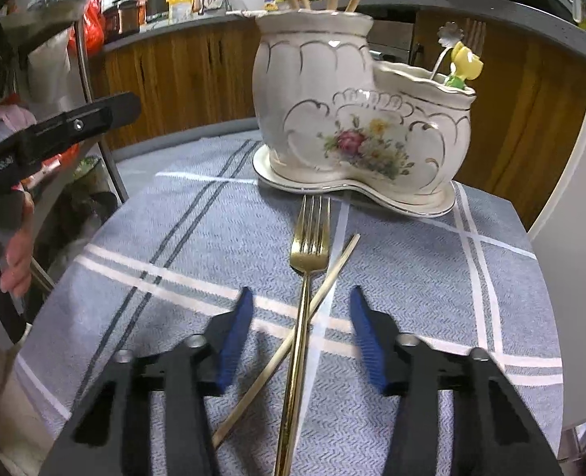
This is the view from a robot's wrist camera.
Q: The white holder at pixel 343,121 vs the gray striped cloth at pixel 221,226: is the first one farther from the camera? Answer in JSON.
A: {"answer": false}
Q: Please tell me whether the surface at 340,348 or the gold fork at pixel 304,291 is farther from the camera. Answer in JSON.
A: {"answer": "gold fork at pixel 304,291"}
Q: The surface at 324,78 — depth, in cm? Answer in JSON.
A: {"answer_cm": 13.0}
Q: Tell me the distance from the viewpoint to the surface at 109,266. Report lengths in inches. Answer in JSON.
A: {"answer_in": 6.4}
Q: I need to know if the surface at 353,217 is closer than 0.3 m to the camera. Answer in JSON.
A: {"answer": true}
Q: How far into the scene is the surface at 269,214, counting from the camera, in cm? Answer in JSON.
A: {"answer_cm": 20.5}
